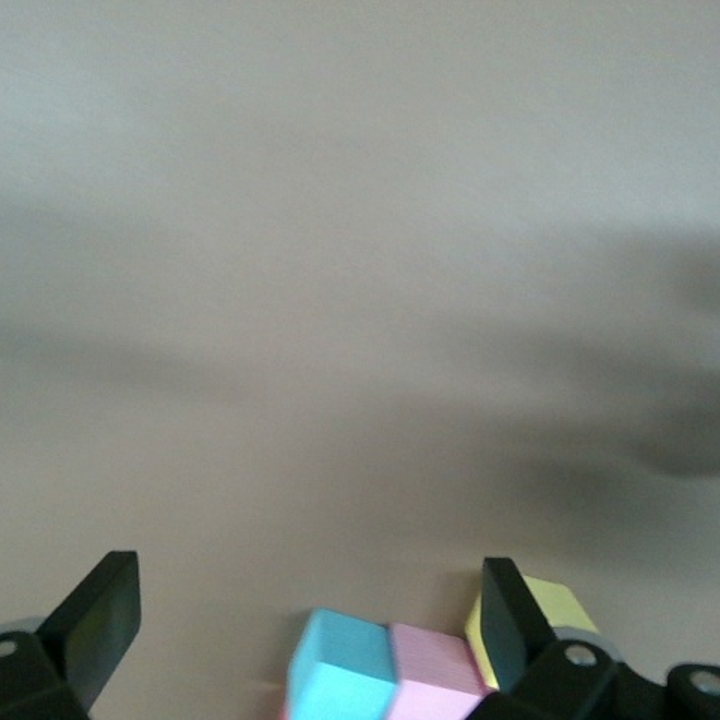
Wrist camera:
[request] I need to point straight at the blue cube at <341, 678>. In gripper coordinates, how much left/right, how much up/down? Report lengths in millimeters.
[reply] 5 to the right and 169 down
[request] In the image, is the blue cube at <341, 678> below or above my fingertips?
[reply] below
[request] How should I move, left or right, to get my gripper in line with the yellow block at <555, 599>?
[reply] right
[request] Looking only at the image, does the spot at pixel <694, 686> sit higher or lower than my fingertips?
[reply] lower
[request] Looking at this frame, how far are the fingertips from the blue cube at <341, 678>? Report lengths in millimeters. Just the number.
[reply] 273
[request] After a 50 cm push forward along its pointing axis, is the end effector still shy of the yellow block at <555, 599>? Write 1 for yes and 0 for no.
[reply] 0
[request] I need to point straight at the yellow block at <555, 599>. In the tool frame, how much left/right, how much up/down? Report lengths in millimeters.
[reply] 165 to the right and 135 down
